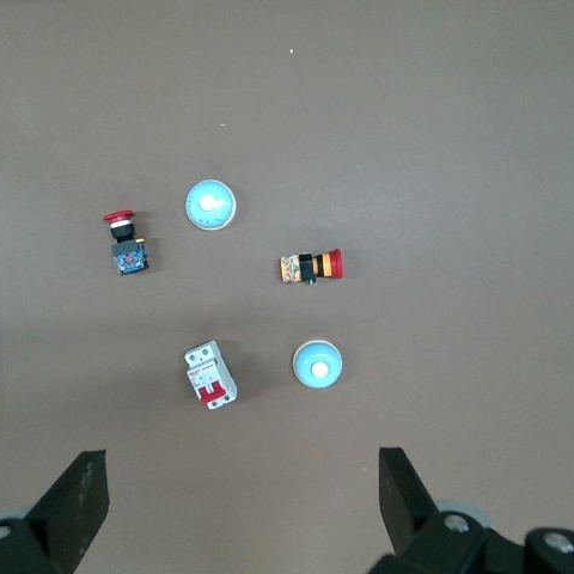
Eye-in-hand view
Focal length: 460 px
How far forward is the light blue dome bell near column 316, row 361, measured from the fingertips along where the gripper points? No need to be exact. Reply in plain English.

416 mm more.

Is the light blue dome bell near column 316, row 361 leftward or rightward of the gripper? Reply in plain English.

Easy: right.

